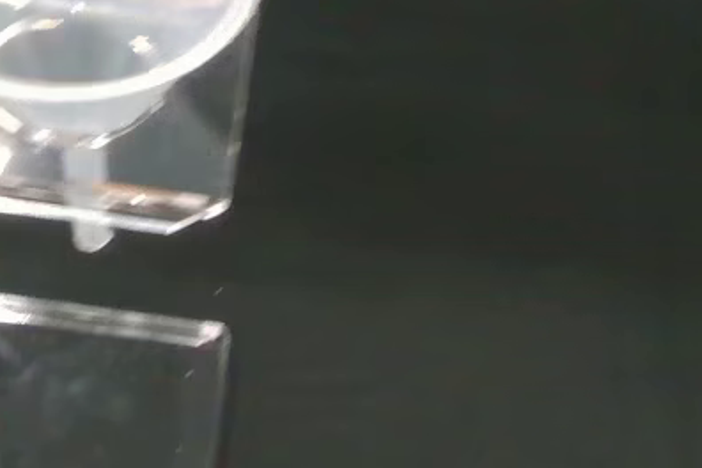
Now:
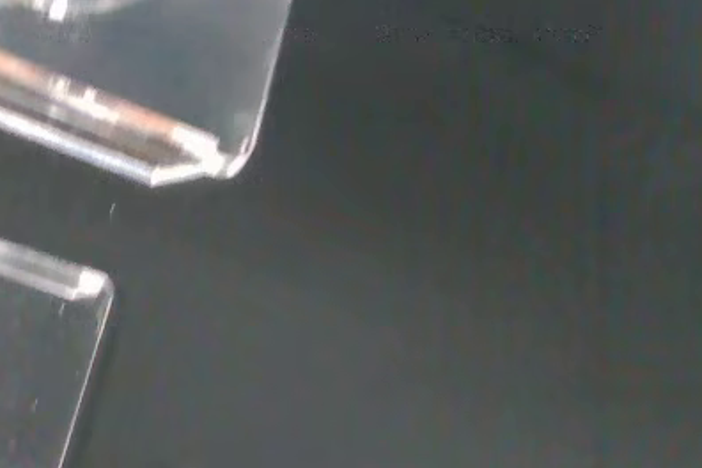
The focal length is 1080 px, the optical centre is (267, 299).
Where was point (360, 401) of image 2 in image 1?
[451, 408]
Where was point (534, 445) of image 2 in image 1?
[618, 427]
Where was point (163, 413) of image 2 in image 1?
[283, 439]
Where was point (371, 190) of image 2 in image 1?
[444, 231]
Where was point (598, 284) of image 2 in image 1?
[668, 278]
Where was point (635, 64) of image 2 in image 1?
[688, 76]
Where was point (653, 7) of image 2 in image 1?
[701, 21]
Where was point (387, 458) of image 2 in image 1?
[480, 453]
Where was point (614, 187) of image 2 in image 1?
[676, 189]
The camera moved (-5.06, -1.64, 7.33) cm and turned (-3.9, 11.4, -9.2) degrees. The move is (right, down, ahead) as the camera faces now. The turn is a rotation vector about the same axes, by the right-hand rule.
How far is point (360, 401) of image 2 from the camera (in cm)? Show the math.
Match in image 1: (451, 408)
Lens distortion: small
With the camera's turn undone = (451, 408) rotated by (3.9, -11.4, 9.2) degrees = (221, 344)
Disparity in x = 221 - 360 = -139 px
Pixels from centre = 221 - 267 = -46 px
Depth = (focal length · move right - pixels from centre · move ahead) / disparity = (1080 · (-5.06) - (-46) · 7.33) / (-139) = (-5464.8 - (-337.18)) / (-139) = -5127.62 / (-139) = 36.9 cm
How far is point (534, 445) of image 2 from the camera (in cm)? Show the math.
Match in image 1: (618, 427)
Lens distortion: small
With the camera's turn undone = (618, 427) rotated by (3.9, -11.4, 9.2) degrees = (374, 384)
Disparity in x = 374 - 534 = -160 px
Pixels from centre = 374 - 267 = 107 px
Depth = (focal length · move right - pixels from centre · move ahead) / disparity = (1080 · (-5.06) - 107 · 7.33) / (-160) = (-5464.8 - 784.31) / (-160) = -6249.11 / (-160) = 39.1 cm
